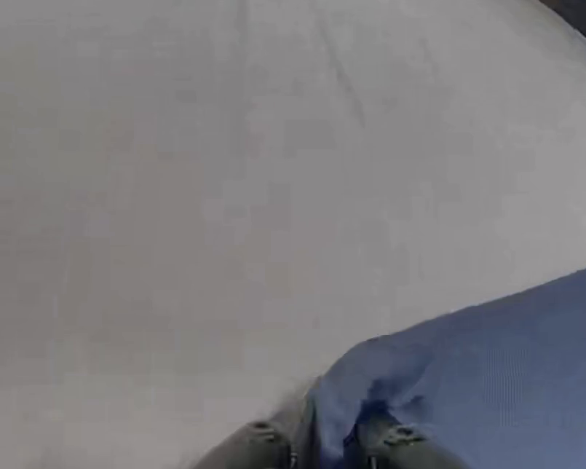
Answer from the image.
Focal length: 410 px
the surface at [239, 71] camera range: 222 millimetres
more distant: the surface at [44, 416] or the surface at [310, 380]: the surface at [310, 380]
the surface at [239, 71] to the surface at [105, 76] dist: 75 millimetres
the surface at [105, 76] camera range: 188 millimetres
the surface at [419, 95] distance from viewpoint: 275 millimetres
